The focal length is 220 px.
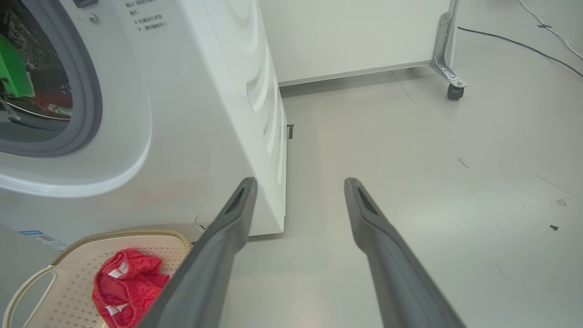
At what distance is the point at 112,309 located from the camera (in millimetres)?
348

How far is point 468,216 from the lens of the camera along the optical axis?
1.426 ft

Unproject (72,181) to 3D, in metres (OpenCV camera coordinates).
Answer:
(-0.354, 0.030, 0.356)

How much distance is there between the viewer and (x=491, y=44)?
3.126 ft

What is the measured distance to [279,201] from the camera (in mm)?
447

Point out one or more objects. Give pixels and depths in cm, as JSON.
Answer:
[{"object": "washing machine", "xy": [196, 91], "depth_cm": 23.0}]

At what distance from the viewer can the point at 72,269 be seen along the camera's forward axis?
0.384 meters

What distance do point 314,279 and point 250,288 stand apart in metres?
0.118

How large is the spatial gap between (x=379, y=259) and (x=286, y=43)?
810mm

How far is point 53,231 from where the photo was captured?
43.7cm

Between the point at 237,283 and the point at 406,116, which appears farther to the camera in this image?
the point at 406,116

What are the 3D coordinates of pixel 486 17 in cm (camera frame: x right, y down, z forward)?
(109.6, -80.4, 117.6)

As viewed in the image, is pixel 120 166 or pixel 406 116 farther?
pixel 406 116

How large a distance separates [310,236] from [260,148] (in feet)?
0.731

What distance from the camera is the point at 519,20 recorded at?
3.560 feet

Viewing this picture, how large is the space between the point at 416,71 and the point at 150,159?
0.986 m

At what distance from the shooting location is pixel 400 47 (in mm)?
754

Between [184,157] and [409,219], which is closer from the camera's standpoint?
[184,157]
